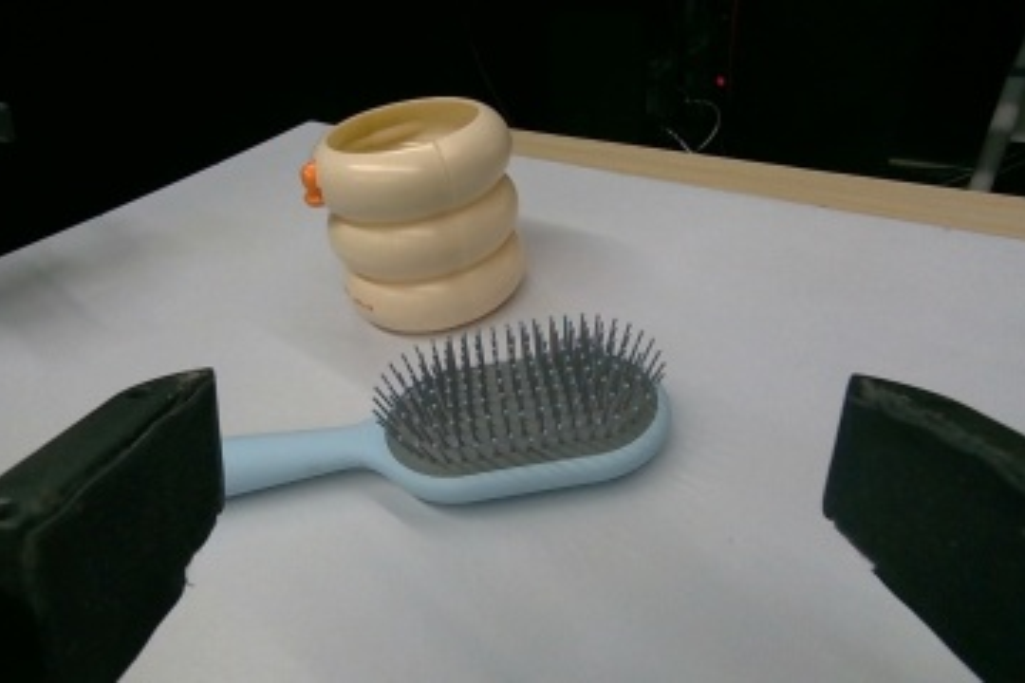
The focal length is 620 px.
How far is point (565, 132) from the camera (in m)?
1.492
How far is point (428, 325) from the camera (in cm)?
32.2
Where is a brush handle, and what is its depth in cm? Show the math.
Position in the image: (274, 459)
Edge pixels: (296, 430), (306, 477)
Span in the image = √((306 − 296)² + (477 − 430)²) = 48 px
True span ≈ 2.0 cm
Distance = focal length × true span / span in the image = 620 × 2.0 / 48 = 25.8 cm
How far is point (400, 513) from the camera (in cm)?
24.2
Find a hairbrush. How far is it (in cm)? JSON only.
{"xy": [522, 408], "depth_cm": 23.6}
